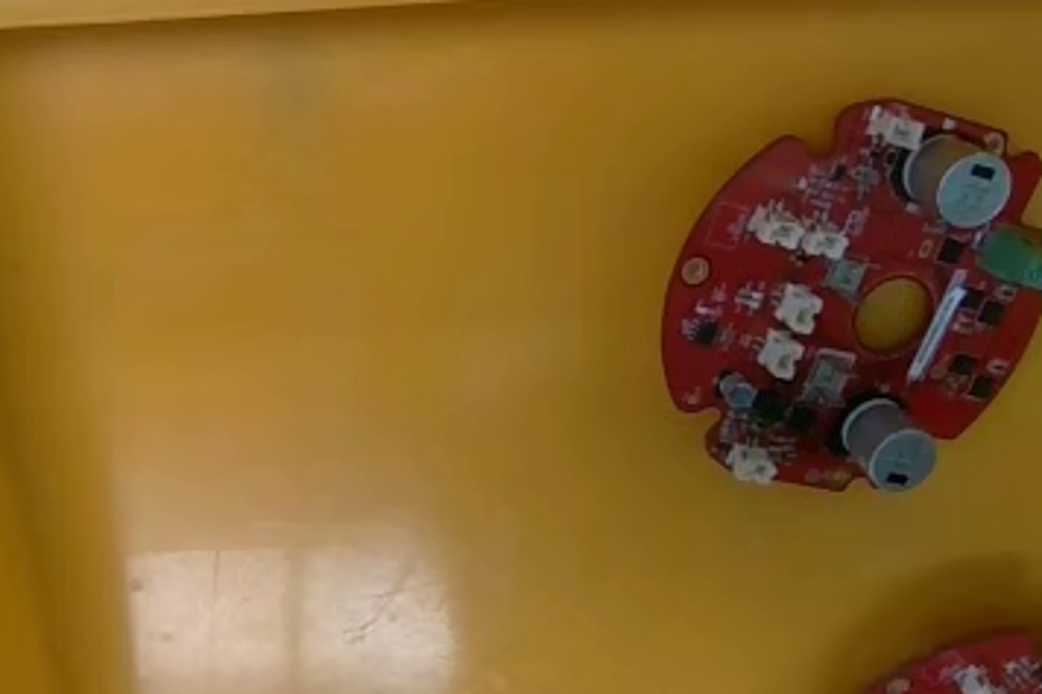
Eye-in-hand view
On screen, is the grey cylinder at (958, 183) positioned down or up compared with the circuit board at (768, 300)?
Up

In this image, would the circuit board at (768, 300) be right or left of the grey cylinder?
Left

Is the grey cylinder more than 0.4 in wide from edge to edge? Yes or no?
Yes

